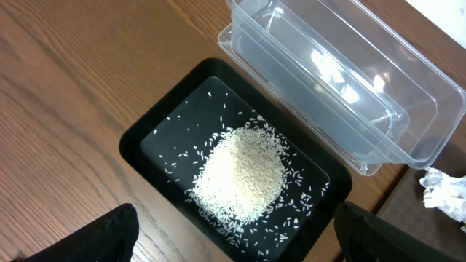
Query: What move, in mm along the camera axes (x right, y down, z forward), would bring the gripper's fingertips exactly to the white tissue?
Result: (313, 50, 251)
